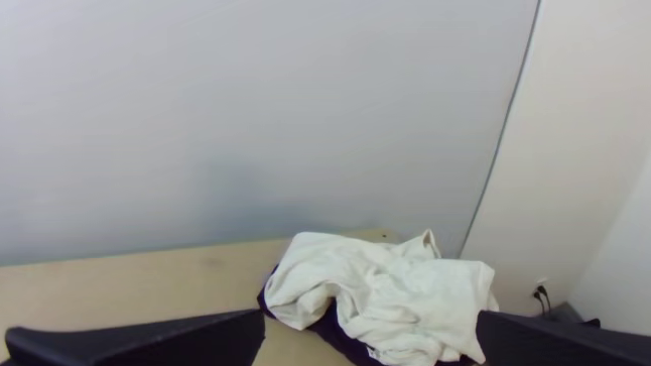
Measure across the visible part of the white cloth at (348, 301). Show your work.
Real span ≈ 26.7 cm
Edge pixels: (266, 303), (493, 298)
Span in the image = √((493 - 266)² + (303 - 298)²) = 227 px
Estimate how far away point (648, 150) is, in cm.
107.1
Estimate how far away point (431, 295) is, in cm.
36.4
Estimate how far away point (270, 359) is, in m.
0.38
